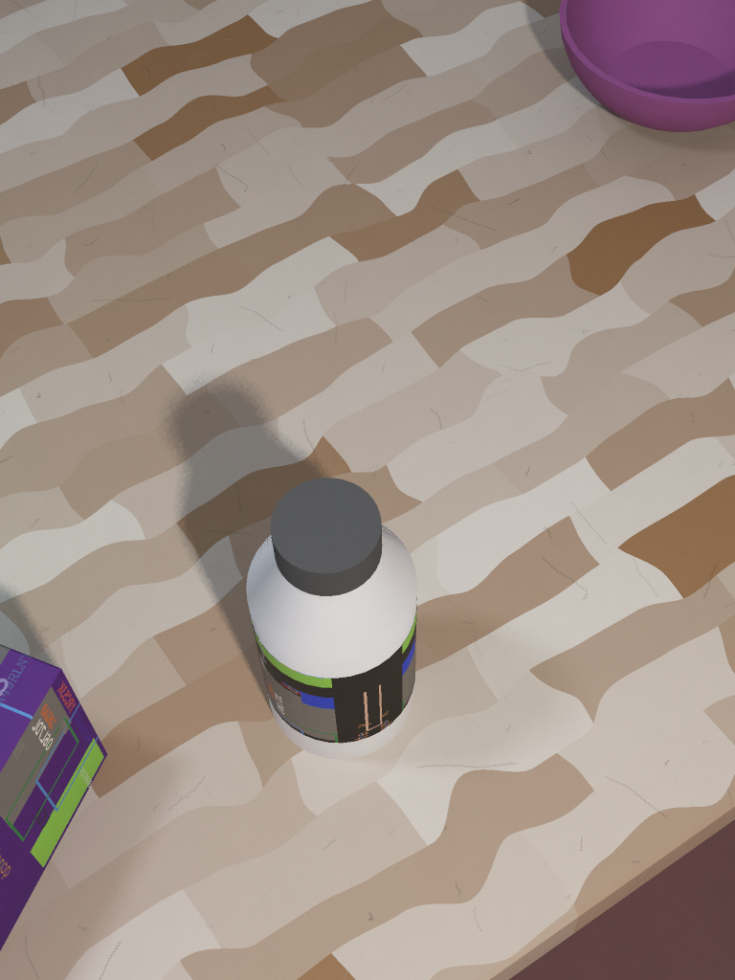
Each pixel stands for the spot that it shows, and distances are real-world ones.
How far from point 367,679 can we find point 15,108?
360 mm

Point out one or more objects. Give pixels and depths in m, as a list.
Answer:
- bottle (335,620): 0.357 m

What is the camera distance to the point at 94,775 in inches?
16.76

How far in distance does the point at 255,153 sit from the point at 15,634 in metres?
0.249

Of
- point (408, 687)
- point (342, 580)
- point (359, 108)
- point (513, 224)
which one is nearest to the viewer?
point (342, 580)

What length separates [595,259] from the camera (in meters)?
0.543

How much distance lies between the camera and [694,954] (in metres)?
1.246

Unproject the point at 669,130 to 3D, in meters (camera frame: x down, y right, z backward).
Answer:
(-0.157, 0.132, -0.564)

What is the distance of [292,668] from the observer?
374 millimetres

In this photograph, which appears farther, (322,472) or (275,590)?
(322,472)

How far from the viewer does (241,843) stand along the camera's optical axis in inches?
16.34

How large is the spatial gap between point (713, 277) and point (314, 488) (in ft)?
0.842

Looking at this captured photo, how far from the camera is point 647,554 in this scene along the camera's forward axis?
46.8 cm

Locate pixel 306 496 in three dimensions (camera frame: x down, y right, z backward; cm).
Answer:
(0.2, -1.7, -35.3)

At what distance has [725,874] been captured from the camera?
4.219 ft

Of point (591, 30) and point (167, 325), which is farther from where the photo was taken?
point (591, 30)

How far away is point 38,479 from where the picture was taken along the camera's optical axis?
0.491m

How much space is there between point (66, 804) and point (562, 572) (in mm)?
188
